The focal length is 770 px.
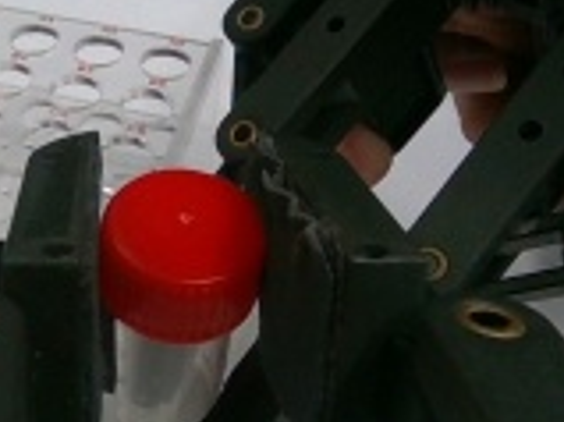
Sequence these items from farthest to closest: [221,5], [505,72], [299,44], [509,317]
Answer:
[221,5] → [505,72] → [299,44] → [509,317]

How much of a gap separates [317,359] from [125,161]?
15.6cm

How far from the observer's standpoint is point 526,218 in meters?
0.12

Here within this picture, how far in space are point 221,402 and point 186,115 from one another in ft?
0.45

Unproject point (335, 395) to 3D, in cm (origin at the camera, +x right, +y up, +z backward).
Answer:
(0.5, -1.8, -8.0)

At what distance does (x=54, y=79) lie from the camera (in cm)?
24.3

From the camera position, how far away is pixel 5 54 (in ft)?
0.81

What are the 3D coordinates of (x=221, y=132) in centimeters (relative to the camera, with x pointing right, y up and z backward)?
(-1.1, 1.4, -14.0)

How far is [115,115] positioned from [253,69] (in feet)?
0.34

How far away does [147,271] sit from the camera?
9.5cm

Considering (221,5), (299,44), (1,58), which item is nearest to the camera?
(299,44)

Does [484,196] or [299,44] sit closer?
[484,196]

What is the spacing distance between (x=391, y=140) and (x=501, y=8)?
0.105 ft

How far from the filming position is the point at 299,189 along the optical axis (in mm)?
88

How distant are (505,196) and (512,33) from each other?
5.9cm

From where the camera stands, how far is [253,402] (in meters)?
0.12

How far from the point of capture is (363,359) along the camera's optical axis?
7.9 centimetres

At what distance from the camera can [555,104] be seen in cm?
12.0

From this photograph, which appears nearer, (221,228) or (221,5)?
(221,228)

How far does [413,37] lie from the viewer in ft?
0.48

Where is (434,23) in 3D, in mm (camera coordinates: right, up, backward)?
(27, 35, -149)

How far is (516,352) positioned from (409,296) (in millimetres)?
10

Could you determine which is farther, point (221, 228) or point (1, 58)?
point (1, 58)
